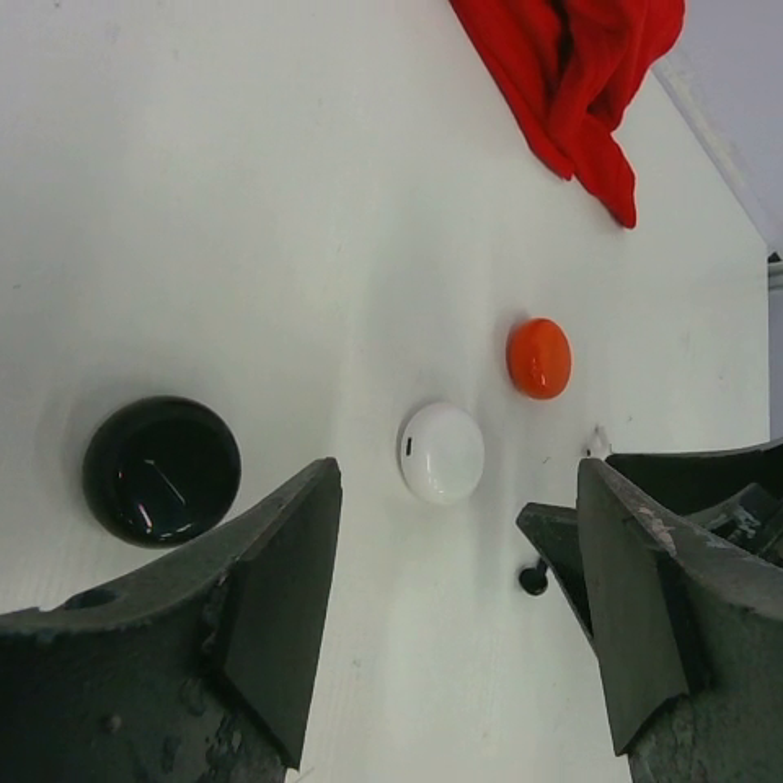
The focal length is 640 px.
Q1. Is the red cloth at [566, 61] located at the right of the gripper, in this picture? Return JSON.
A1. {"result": true}

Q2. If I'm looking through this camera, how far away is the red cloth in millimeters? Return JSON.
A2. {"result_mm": 393}

